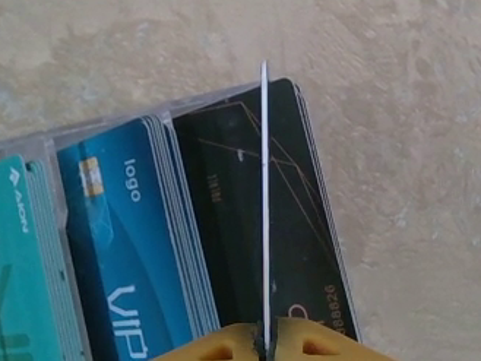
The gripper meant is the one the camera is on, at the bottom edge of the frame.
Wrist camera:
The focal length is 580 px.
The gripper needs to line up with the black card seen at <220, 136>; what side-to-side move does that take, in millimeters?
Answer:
Left 15 millimeters
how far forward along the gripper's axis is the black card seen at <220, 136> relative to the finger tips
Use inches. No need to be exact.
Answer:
3 inches
